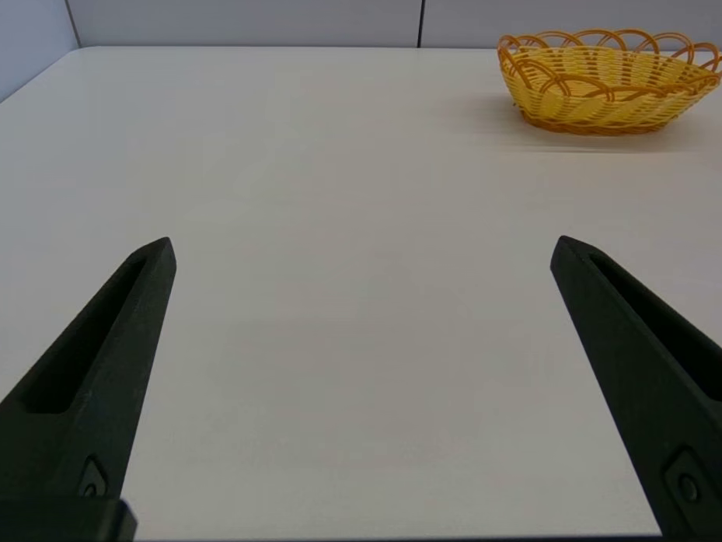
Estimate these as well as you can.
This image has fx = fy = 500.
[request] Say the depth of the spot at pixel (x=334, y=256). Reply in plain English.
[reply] Close to 0.287 m.
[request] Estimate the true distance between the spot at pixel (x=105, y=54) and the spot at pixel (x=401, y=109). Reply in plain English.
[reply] 0.353 m
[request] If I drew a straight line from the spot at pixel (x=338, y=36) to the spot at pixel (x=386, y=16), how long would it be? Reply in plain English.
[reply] Just about 0.059 m.
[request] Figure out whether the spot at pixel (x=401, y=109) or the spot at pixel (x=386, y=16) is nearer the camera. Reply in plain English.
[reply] The spot at pixel (x=401, y=109) is nearer.
